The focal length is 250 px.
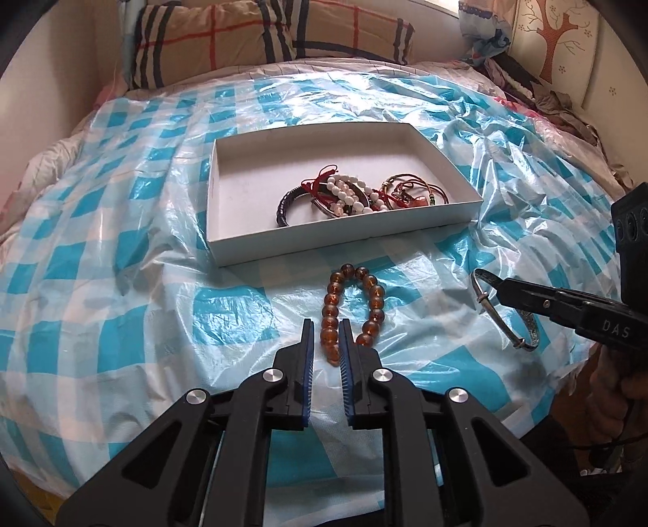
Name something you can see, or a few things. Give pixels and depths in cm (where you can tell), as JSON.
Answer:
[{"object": "amber bead bracelet", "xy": [374, 302]}, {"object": "white shallow box", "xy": [227, 243], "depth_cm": 18.8}, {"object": "silver bangle", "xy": [479, 283]}]

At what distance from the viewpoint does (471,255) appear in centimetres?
21.3

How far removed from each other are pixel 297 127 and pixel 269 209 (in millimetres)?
137

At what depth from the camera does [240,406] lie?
6.3cm

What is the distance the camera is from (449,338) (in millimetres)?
149

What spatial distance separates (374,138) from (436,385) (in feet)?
1.122

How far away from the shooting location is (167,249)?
0.654 feet

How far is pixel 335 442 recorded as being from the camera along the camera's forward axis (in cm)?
10.5

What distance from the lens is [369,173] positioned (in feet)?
0.982

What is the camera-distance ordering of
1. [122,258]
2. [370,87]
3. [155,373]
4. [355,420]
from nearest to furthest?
[355,420]
[155,373]
[122,258]
[370,87]

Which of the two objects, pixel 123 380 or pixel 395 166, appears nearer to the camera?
pixel 123 380

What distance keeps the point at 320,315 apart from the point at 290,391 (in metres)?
0.104

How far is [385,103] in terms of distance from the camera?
1.520 feet

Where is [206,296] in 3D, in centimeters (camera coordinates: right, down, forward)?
(-8.6, 2.4, 17.2)

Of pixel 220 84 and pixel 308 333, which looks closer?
pixel 308 333

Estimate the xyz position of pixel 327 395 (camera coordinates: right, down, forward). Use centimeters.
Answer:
(0.3, 6.9, 11.8)

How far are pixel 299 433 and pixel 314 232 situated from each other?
15.2 cm

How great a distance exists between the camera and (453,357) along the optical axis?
0.133 metres
